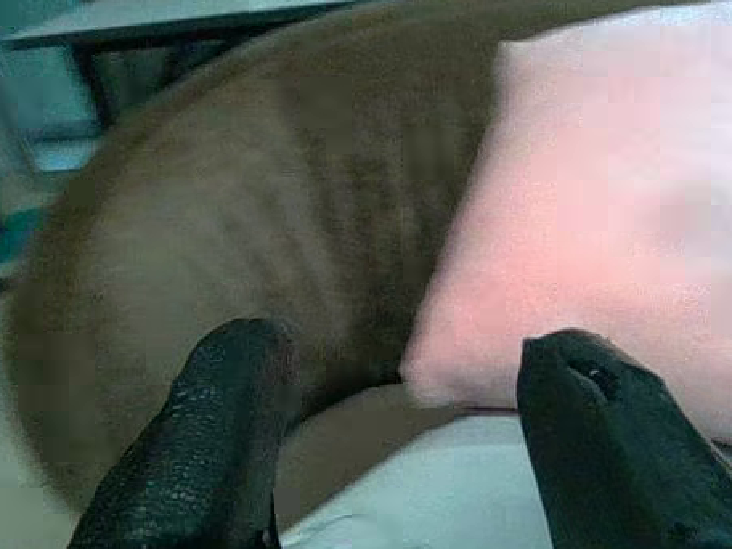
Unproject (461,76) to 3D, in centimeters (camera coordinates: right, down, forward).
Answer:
(9.2, -19.0, 64.2)

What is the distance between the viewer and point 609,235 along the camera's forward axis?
16.73 inches

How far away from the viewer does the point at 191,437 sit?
0.212 feet

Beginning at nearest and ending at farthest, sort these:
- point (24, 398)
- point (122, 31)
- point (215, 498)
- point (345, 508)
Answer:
point (215, 498) < point (345, 508) < point (24, 398) < point (122, 31)

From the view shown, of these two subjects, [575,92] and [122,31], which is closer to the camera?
[575,92]

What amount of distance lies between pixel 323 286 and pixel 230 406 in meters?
0.588

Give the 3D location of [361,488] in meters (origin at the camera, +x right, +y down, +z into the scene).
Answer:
(-0.002, 0.137, 0.413)

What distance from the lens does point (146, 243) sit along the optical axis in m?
0.554

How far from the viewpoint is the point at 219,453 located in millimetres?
63

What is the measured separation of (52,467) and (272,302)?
0.775ft

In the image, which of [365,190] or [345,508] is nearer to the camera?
[345,508]

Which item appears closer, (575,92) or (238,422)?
(238,422)

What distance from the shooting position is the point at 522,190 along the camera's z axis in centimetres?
46.9

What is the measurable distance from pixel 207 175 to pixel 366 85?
0.178 meters

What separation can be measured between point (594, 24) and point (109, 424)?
517 mm

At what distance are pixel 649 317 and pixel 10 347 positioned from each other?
0.467 meters

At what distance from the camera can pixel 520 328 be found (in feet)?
1.365

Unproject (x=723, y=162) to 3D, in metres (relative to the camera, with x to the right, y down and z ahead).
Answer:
(0.238, -0.074, 0.441)

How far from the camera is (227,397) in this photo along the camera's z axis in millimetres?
70

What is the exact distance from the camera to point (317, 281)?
0.652m

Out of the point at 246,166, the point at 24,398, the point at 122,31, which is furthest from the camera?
the point at 122,31

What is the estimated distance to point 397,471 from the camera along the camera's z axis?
41.4 centimetres

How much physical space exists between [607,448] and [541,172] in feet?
1.391
